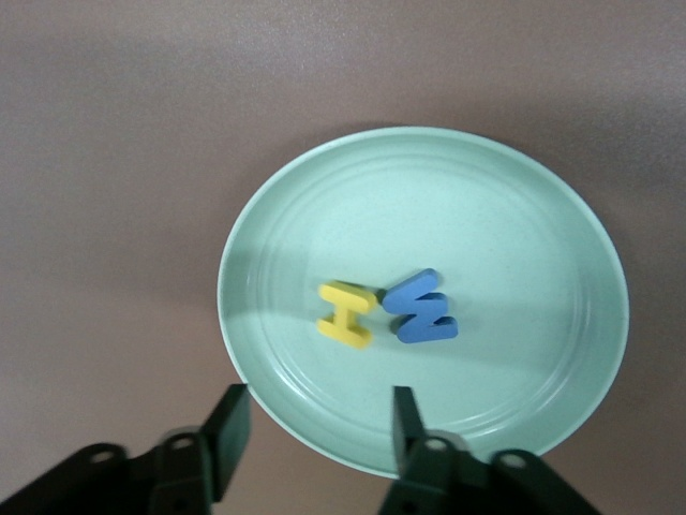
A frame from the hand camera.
**Question:** As pictured, is the mint green plate at (x=372, y=208) to the right or the left of the gripper fingers?
**Answer:** right

**Question:** moving the yellow H-shaped letter at (x=348, y=299) right: does that increase its distance from the gripper?
**Answer:** yes

**Question:** To get to the yellow H-shaped letter at (x=348, y=299), what vertical direction in the photo does the mint green plate at (x=372, y=208) need to move in?
**Answer:** down

